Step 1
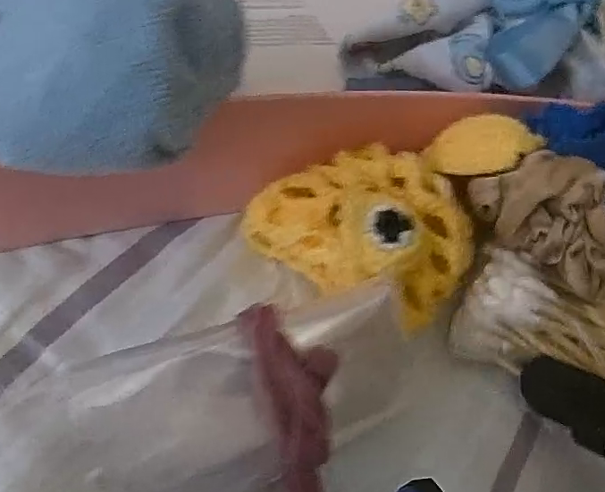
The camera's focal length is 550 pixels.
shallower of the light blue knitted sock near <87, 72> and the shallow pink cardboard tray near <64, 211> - The light blue knitted sock
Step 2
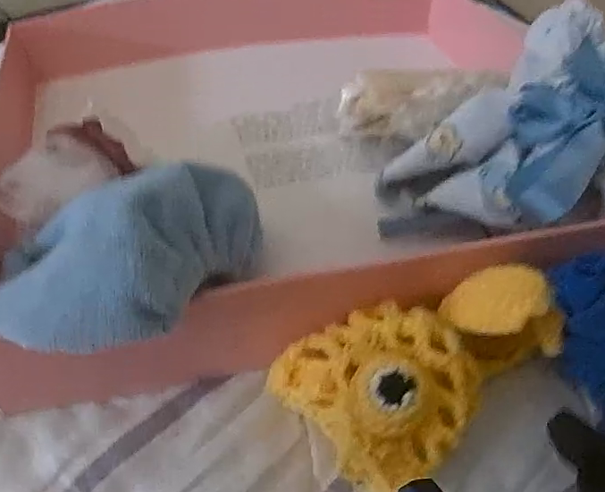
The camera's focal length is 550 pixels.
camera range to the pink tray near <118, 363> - 18.8 cm
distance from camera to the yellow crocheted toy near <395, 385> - 17.8 cm
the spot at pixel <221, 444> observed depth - 19.1 cm
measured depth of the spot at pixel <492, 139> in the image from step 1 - 17.8 cm
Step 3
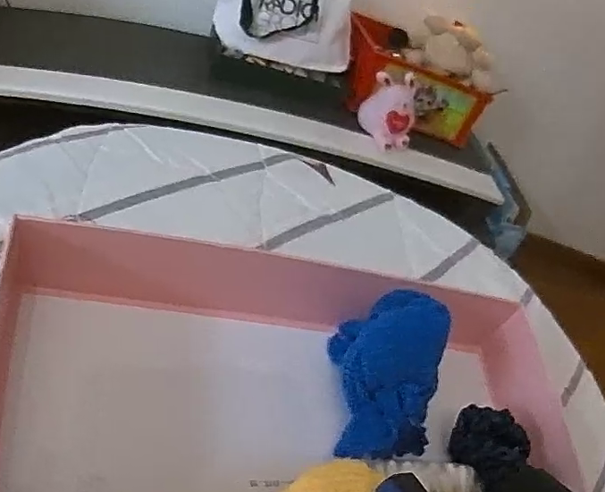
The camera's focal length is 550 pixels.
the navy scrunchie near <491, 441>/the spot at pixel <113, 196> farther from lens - The spot at pixel <113, 196>
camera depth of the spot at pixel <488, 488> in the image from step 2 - 18.5 cm
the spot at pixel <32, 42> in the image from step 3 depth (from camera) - 106.4 cm
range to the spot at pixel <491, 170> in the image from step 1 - 17.7 cm
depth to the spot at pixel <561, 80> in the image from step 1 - 22.5 cm
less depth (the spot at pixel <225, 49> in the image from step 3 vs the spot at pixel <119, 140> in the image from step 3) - The spot at pixel <119, 140> in the image from step 3
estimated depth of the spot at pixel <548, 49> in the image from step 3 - 136.7 cm
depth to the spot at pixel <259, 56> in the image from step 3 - 115.4 cm
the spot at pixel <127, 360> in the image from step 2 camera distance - 18.8 cm
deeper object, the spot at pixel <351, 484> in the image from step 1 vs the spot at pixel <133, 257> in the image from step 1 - The spot at pixel <133, 257> in the image from step 1
